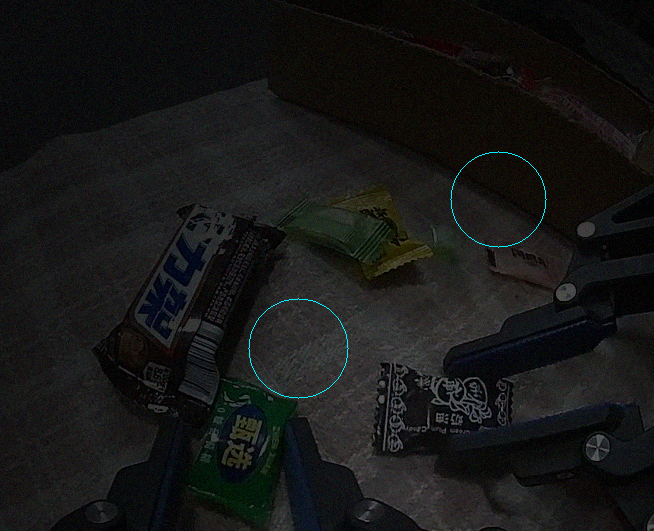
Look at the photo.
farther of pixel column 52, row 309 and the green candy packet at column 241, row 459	Pixel column 52, row 309.
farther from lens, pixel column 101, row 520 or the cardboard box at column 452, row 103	The cardboard box at column 452, row 103.
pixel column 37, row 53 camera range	423 mm.
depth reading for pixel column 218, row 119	217 mm.
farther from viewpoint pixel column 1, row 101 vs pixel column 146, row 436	Pixel column 1, row 101.
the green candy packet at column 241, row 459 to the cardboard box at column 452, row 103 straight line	175 mm.
